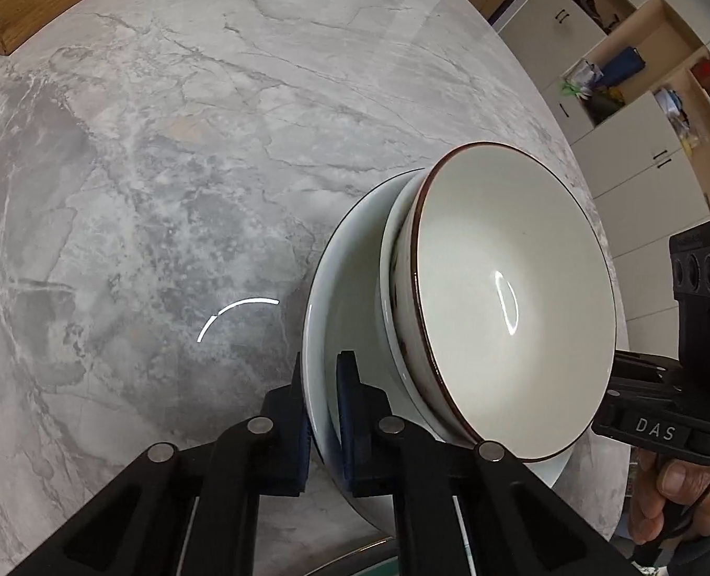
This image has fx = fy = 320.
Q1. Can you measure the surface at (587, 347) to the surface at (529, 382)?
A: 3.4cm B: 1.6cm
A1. A

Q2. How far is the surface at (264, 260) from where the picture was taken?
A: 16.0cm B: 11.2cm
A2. A

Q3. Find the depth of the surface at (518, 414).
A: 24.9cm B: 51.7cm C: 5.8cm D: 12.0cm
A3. D

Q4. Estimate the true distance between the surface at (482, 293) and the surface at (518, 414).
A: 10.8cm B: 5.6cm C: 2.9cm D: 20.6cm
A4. B

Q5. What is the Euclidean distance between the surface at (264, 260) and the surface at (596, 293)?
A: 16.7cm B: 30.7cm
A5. A

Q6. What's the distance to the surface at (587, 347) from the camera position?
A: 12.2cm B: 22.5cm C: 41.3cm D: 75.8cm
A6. A

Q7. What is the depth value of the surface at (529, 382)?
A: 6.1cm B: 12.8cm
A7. B

